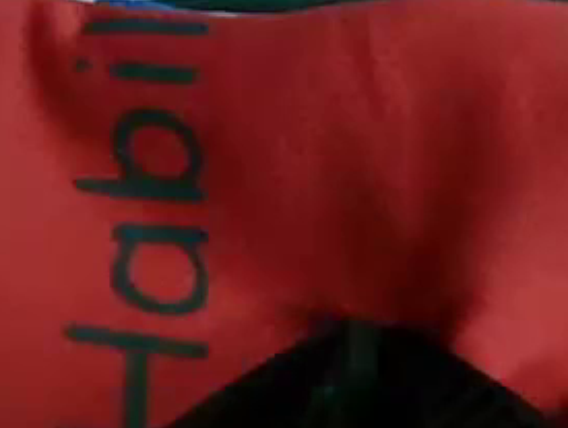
- Depth of the spot at (284, 251) from the viewer?
- approximately 0.146 meters
- How far back from the lens is the spot at (160, 280)?
- approximately 0.148 meters
- What is the depth value of the spot at (21, 73)?
- approximately 0.151 meters
